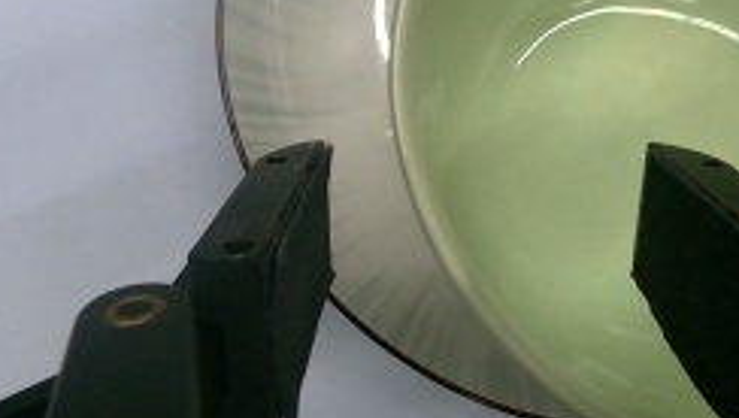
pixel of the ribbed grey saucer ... [301, 25]
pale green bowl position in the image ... [704, 37]
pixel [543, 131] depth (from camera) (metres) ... 0.165
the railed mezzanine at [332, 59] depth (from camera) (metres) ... not visible
